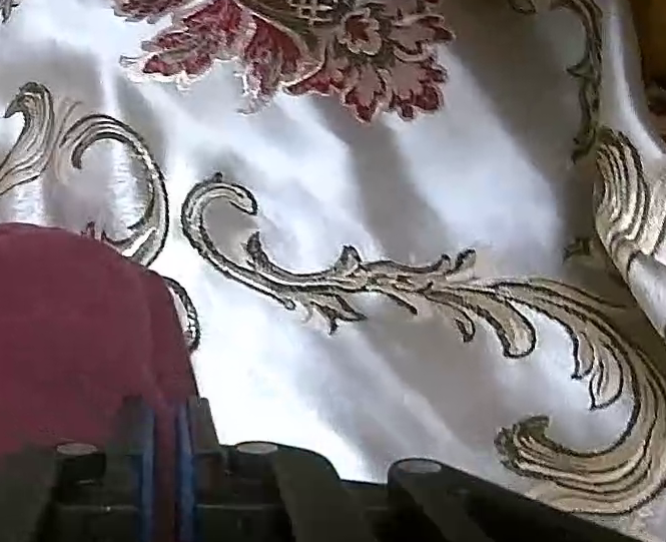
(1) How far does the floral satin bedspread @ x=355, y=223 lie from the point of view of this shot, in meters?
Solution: 0.251 meters from the camera.
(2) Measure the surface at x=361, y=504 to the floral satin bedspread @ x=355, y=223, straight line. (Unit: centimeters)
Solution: Around 17.4 centimeters, point to point.
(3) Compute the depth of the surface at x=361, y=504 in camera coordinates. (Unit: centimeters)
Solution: The camera is 8.3 centimeters from the surface at x=361, y=504.
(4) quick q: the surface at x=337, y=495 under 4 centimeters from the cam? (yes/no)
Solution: No.
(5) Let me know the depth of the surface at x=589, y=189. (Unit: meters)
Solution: About 0.252 meters from the camera.
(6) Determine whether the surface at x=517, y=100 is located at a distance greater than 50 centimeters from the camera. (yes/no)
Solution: No.
